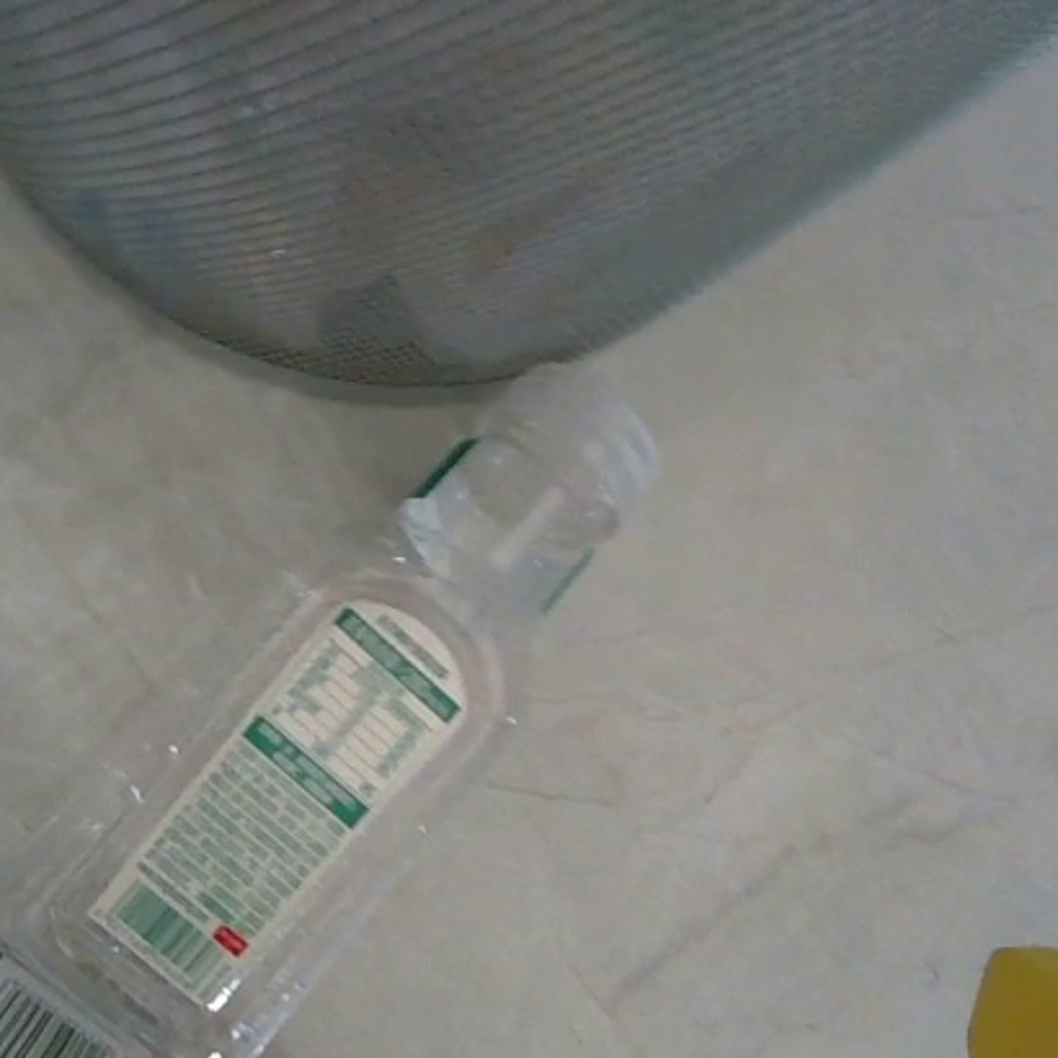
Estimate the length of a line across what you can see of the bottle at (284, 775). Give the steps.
True span ≈ 15.9 cm
Opposite edges: (96, 1012), (598, 382)
Span in the image = √((598 − 96)² + (1012 − 382)²) = 806 px
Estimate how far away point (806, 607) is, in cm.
27.8
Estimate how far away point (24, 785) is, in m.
0.227
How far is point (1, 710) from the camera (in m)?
0.227
